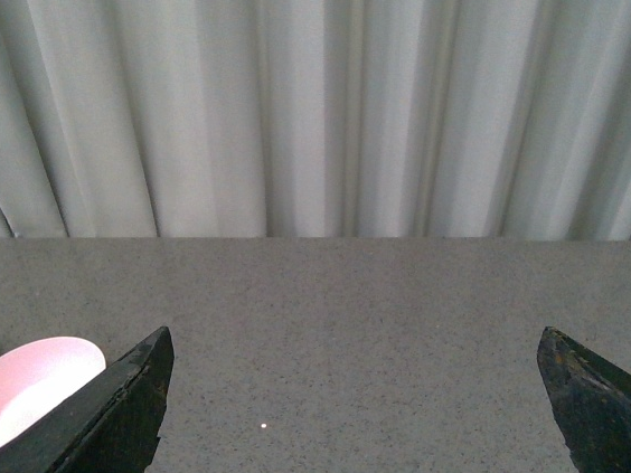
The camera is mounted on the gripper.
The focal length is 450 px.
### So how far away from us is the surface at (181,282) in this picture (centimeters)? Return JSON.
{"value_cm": 60.4}

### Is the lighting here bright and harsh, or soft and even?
Soft and fairly even

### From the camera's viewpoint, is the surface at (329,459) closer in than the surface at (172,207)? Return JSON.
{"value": true}

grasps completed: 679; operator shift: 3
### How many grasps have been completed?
679 grasps

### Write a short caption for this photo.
Mostly bare dark surface before a pleated backdrop

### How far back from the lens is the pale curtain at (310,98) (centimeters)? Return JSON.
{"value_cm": 61.5}

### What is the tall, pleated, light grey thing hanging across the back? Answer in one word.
Curtain

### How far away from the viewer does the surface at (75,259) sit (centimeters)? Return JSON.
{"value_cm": 64.8}

